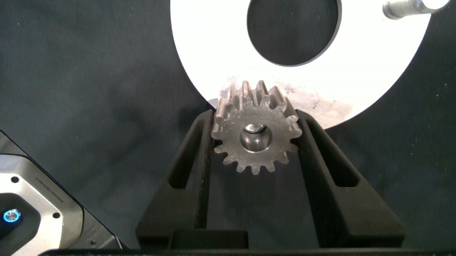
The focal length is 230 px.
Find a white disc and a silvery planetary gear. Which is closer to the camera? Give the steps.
White disc: pixel (331, 86), depth ≈ 13.6 cm
Silvery planetary gear: pixel (263, 145), depth ≈ 11.1 cm
Depths: 11.1 < 13.6
Answer: silvery planetary gear
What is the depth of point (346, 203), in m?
0.070
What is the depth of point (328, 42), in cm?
13.2
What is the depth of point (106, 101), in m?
0.167
